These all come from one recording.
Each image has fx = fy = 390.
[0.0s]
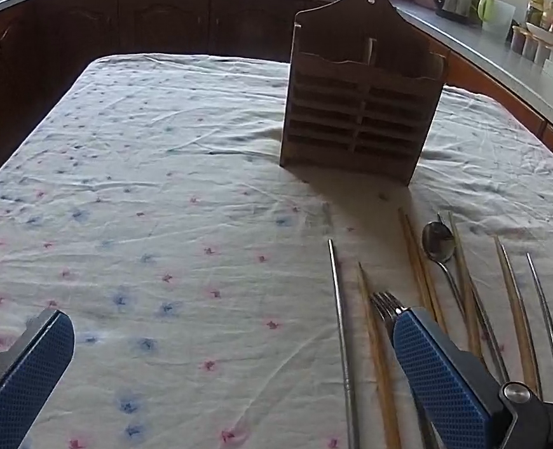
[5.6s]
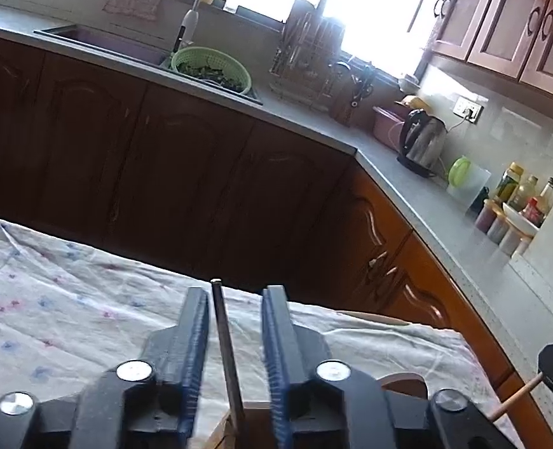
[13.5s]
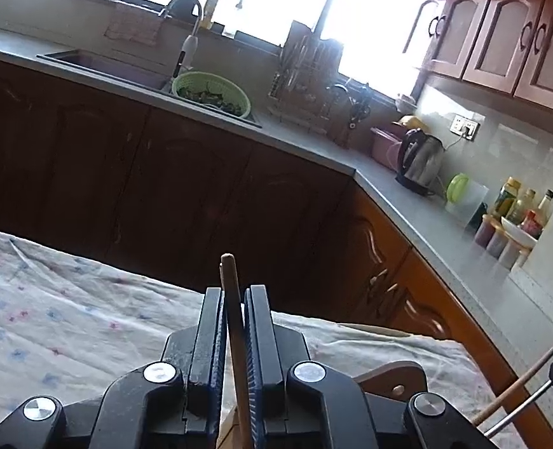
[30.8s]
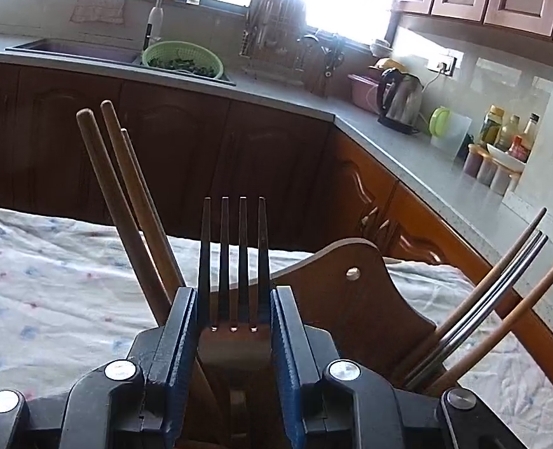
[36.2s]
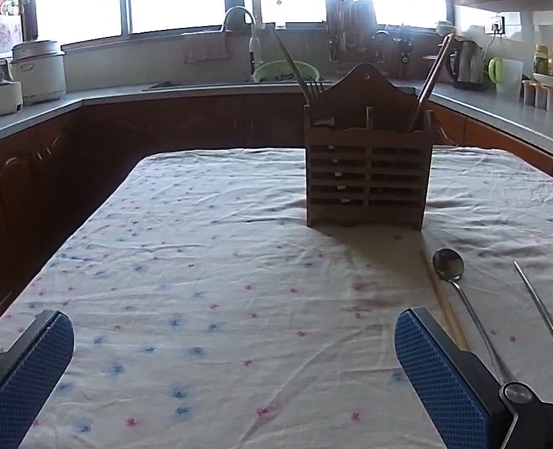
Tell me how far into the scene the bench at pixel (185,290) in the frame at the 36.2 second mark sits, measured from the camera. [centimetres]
33.8 centimeters
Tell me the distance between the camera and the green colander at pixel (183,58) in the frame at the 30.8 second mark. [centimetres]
141.8 centimeters
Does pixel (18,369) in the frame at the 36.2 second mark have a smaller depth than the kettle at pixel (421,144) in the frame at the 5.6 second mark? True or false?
True
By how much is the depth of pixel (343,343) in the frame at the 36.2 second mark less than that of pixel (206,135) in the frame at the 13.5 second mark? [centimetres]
91.1 centimeters
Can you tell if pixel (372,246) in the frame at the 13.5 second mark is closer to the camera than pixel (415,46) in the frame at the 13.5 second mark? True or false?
True
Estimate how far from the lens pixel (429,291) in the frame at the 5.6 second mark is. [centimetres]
81.8 centimeters
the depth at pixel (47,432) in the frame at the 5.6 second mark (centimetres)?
5.9 centimeters
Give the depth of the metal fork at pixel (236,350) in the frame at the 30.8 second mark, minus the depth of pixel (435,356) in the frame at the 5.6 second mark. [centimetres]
-39.3 centimeters
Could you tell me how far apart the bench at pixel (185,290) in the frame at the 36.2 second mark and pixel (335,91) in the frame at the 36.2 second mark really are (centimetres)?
29.0 centimeters
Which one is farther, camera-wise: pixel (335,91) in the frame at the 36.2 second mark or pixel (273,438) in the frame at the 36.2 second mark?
Pixel (335,91) in the frame at the 36.2 second mark
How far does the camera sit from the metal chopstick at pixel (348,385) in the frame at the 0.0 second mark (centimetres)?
21.5 centimeters
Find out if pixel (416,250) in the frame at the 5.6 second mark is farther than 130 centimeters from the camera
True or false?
False
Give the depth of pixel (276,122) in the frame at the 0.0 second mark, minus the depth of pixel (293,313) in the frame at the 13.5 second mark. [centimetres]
-98.1 centimeters
